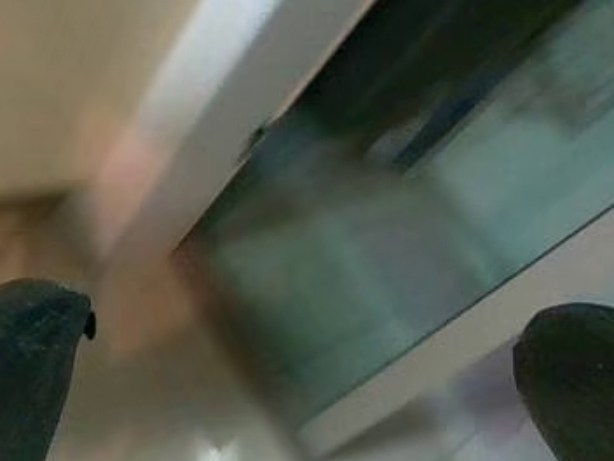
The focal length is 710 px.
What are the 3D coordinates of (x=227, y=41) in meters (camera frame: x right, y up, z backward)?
(-0.087, 0.205, -0.768)

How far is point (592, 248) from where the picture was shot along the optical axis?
2.748 ft

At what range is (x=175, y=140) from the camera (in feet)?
2.777

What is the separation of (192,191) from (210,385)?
265 millimetres

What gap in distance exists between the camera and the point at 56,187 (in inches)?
37.06

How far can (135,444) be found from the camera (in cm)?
84.1

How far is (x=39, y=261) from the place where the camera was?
91.3 cm

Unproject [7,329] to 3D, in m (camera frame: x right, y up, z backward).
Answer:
(-0.033, -0.011, -0.075)

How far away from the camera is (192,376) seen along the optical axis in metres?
0.945

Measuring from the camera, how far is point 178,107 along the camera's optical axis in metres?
0.820

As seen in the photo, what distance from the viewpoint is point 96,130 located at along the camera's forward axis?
0.883 m

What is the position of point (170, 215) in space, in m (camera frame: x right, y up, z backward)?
(-0.191, 0.020, -0.970)

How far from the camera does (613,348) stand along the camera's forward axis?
3.39 inches

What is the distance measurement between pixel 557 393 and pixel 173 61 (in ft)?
2.531
